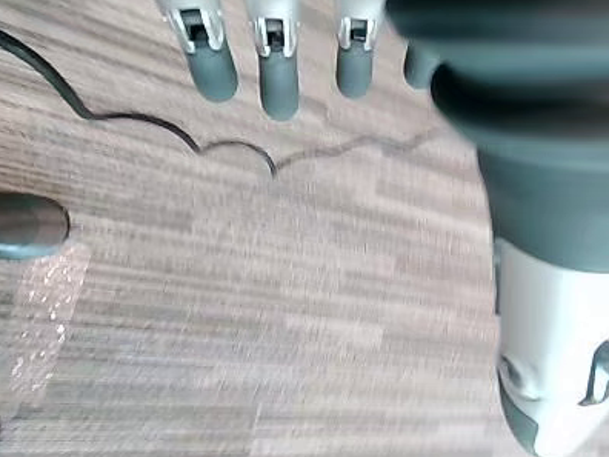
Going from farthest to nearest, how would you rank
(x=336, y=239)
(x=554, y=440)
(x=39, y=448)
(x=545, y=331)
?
(x=336, y=239) → (x=39, y=448) → (x=554, y=440) → (x=545, y=331)

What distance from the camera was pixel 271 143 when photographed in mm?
671

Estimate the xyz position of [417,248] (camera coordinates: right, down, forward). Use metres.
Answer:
(0.193, 0.033, 0.784)

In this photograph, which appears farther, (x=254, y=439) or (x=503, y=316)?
(x=254, y=439)

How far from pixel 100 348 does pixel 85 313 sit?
4.6 cm

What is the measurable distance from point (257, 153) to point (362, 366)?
36.9cm

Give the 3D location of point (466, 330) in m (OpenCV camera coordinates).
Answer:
(0.293, 0.181, 0.831)

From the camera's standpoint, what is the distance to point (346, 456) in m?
0.739

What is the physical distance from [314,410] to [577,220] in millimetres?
704

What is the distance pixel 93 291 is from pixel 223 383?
205 mm

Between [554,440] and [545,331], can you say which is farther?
[554,440]

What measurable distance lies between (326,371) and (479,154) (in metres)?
0.692

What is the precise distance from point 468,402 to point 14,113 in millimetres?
807

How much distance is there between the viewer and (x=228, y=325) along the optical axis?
65.7 cm

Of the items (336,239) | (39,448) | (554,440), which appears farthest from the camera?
(336,239)

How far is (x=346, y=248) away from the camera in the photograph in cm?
73.0

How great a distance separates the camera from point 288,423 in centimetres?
69.8

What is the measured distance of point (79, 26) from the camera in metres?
0.562

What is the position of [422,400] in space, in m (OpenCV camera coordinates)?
(0.200, 0.288, 0.795)

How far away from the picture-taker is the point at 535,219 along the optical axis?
6.6cm

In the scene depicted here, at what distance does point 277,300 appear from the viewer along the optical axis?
686mm

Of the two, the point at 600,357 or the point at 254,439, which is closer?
the point at 600,357

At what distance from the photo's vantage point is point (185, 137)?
0.624m
